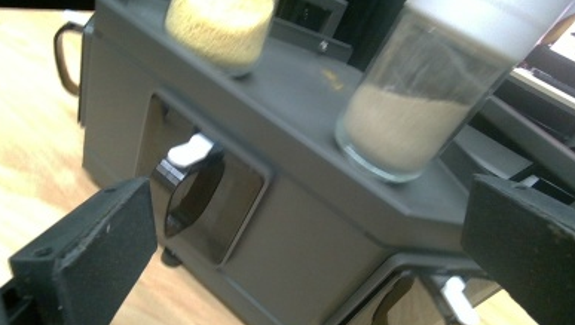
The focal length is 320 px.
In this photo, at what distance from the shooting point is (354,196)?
13.3 centimetres

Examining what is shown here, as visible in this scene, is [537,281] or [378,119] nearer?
[537,281]

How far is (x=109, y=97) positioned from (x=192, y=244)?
0.323 feet

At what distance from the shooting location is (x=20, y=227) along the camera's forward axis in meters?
0.169

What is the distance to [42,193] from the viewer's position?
0.187 m

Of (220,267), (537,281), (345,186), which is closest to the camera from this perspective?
(537,281)

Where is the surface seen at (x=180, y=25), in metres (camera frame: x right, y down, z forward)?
(-0.063, -0.080, 0.187)

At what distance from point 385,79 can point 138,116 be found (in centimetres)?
13.3

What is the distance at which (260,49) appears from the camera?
8.42 inches

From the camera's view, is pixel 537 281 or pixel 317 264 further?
pixel 317 264

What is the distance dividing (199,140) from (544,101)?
194.0 cm

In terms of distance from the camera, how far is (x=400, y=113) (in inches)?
6.29

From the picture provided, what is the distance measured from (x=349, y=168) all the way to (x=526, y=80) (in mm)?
1707

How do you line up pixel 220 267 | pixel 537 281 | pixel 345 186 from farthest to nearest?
pixel 220 267, pixel 345 186, pixel 537 281

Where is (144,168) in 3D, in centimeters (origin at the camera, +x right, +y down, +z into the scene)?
(-8.3, 0.3, 18.5)

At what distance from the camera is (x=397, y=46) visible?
0.158 m

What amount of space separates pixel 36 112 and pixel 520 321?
1.401 ft

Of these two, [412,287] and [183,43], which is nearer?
[412,287]

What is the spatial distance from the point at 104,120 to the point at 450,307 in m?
0.201

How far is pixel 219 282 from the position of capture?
18.4cm

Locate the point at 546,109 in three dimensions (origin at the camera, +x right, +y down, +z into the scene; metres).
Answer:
(1.252, -0.260, 1.595)

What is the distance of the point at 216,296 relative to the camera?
18.9 cm

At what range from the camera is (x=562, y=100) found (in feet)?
4.667
